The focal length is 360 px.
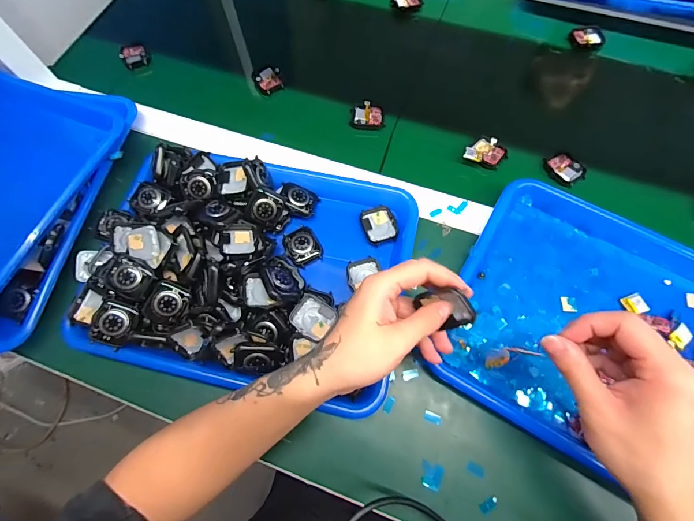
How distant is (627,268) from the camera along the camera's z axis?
15.62 inches

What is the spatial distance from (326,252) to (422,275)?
0.162 m

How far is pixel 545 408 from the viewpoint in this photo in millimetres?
346

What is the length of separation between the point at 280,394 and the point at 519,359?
245 millimetres

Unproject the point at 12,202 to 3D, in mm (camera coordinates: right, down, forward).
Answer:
(-488, -85, 529)

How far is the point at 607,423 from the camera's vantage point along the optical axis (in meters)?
0.237

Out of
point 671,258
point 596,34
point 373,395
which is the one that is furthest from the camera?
point 596,34

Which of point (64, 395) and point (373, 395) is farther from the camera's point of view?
point (64, 395)

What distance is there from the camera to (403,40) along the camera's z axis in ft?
1.947

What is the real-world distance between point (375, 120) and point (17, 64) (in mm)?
469

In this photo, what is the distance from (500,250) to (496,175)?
11.0 centimetres

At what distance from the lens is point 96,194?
0.430 m

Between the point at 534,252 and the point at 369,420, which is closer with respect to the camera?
the point at 369,420

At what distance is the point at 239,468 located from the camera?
1.022ft

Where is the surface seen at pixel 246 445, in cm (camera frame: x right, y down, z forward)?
(-8.3, 15.4, 30.1)

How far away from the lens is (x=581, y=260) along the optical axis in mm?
400

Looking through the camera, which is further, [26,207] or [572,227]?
[26,207]

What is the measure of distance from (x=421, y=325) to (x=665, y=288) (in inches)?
12.03

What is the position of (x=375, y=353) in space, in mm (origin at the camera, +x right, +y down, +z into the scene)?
(20, 67, 263)

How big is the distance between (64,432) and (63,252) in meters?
0.930

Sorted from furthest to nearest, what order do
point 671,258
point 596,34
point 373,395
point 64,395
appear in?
point 64,395 → point 596,34 → point 671,258 → point 373,395

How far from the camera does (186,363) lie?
0.359 metres

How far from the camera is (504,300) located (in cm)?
38.6
